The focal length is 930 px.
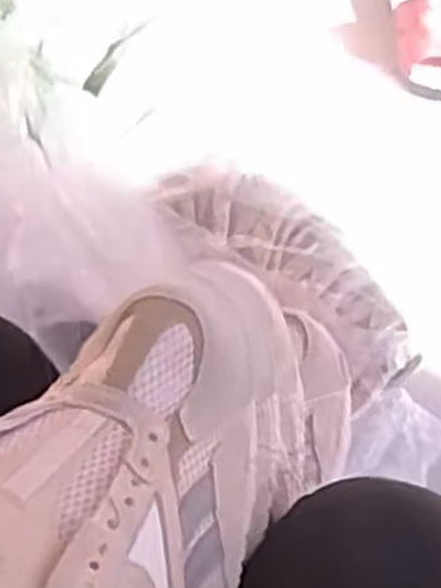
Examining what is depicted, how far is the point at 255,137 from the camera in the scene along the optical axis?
112.3 centimetres

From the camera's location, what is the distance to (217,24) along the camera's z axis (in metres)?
1.184

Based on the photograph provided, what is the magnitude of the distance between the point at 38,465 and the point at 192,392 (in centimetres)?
7.4

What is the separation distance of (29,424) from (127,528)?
0.211 ft

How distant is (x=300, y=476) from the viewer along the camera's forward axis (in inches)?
18.16

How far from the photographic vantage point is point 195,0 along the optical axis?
120.0 centimetres

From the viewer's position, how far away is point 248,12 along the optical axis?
3.961ft

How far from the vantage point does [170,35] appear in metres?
1.150

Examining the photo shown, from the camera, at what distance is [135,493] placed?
0.342 metres

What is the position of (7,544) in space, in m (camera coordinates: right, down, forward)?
(-0.071, 0.084, 0.310)

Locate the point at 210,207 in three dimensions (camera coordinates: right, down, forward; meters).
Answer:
(-0.008, -0.079, 0.868)

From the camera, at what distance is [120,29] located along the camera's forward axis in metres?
1.189

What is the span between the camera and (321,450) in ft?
1.679

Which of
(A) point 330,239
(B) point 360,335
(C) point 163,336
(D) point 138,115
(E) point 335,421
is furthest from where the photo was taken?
(D) point 138,115

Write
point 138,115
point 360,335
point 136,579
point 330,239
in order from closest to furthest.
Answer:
point 136,579
point 360,335
point 330,239
point 138,115

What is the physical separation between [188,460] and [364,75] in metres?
0.865

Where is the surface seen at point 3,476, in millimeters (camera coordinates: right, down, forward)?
(-78, 66, 336)

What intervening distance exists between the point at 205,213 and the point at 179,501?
21.07 inches

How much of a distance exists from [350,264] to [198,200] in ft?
0.541

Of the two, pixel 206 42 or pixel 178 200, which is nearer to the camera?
pixel 178 200

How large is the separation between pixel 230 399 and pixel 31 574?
0.123 metres

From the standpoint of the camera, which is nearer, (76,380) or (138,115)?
(76,380)

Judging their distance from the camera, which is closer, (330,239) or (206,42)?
(330,239)
